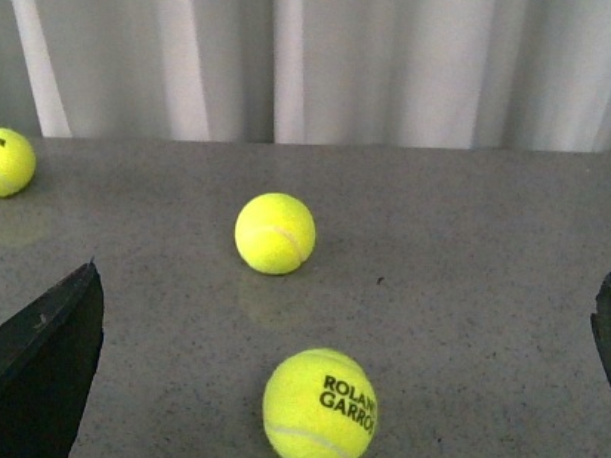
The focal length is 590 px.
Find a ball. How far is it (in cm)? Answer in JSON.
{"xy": [321, 409], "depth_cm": 32.8}
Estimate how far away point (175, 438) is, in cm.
37.3
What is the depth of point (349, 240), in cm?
54.7
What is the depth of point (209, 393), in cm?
40.2
